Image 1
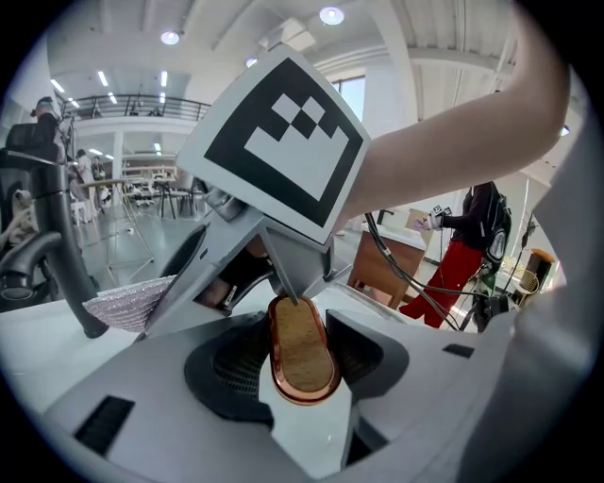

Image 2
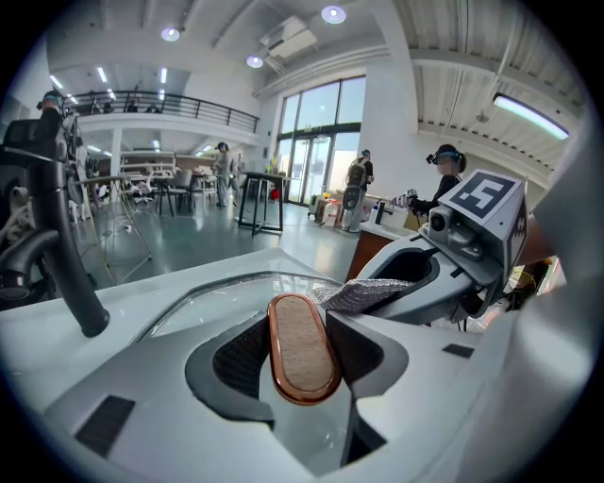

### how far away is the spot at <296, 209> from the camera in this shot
408 cm.

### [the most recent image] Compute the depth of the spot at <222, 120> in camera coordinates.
About 418 cm.

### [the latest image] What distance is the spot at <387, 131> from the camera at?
I'd say 251 cm.

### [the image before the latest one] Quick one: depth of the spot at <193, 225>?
The spot at <193, 225> sits about 183 cm away.

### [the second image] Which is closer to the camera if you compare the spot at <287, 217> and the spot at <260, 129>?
The closer one is the spot at <287, 217>.

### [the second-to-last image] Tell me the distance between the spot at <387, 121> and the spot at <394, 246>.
My estimate is 355 cm.

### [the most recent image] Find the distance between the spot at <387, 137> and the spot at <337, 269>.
approx 333 cm

